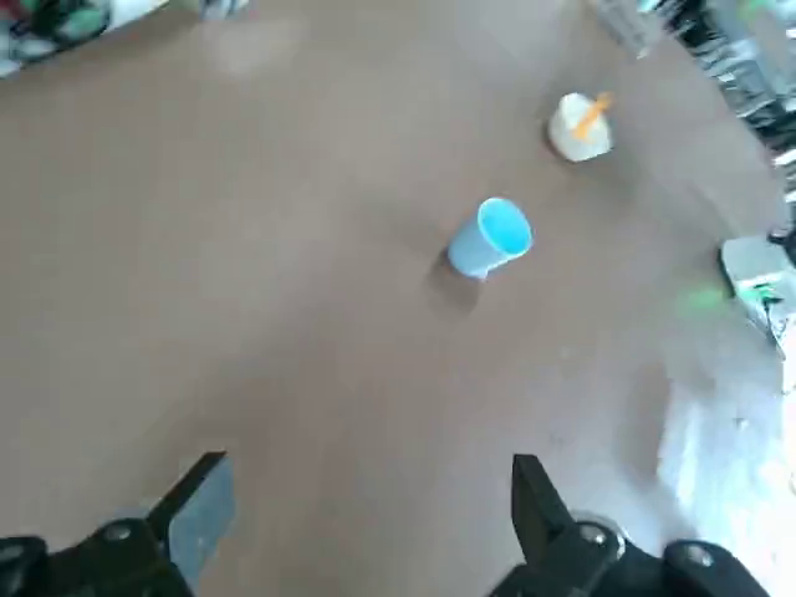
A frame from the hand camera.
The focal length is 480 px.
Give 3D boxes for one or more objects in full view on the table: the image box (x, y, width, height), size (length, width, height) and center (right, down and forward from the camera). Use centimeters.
1. blue plastic cup: [448, 198, 86, 82]; [7.8, 7.5, 8.6]; [10.5, -7.0, 60.2] cm

